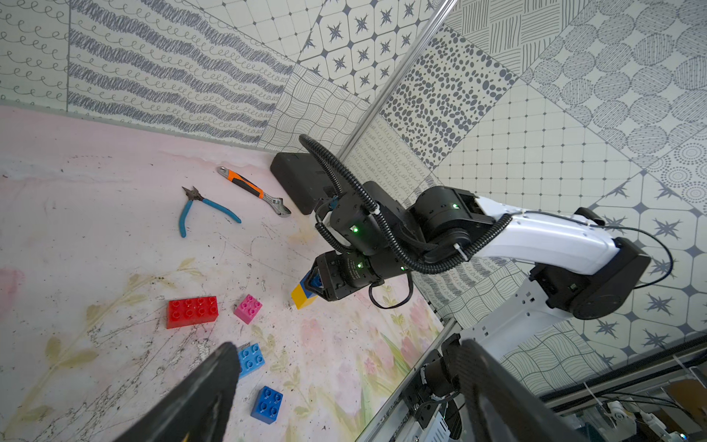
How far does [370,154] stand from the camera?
1015 millimetres

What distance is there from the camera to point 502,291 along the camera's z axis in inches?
29.48

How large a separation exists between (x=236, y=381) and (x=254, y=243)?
0.469 m

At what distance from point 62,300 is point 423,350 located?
684 mm

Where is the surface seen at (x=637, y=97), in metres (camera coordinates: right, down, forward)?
(0.646, -0.246, 0.551)

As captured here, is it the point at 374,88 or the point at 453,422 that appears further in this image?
the point at 374,88

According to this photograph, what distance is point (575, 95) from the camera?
617mm

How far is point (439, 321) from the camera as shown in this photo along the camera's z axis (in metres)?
0.773

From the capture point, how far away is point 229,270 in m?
0.463

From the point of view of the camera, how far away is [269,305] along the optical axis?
0.467 m

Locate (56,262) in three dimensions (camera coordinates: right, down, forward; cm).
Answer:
(-38.3, 5.8, 32.5)

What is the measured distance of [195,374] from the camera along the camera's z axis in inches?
3.00

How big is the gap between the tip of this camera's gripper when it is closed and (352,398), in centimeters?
44.0

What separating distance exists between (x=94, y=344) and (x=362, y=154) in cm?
91.1

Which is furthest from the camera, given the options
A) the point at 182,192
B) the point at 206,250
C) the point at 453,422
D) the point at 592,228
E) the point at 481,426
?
the point at 453,422

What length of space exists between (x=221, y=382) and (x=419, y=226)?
0.261m

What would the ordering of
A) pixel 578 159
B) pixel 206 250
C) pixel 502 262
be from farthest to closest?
pixel 502 262 → pixel 578 159 → pixel 206 250

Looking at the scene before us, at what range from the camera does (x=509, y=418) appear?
6.7cm

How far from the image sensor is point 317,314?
0.519 metres

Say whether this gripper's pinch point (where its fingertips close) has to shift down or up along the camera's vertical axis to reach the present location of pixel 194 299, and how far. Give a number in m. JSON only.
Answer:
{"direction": "down", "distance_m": 0.070}

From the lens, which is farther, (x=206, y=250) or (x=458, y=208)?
(x=206, y=250)

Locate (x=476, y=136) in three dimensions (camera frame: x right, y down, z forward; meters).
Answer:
(0.394, -0.228, 0.763)

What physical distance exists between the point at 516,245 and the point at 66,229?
23.93 inches

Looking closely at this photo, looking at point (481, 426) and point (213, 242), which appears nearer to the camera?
point (481, 426)

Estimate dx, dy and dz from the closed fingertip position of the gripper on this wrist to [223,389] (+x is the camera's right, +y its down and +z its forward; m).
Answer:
(-0.043, 0.005, -0.010)

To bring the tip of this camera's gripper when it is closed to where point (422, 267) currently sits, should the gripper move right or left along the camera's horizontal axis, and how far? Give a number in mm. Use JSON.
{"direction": "right", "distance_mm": 84}

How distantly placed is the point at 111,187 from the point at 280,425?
1.507 feet
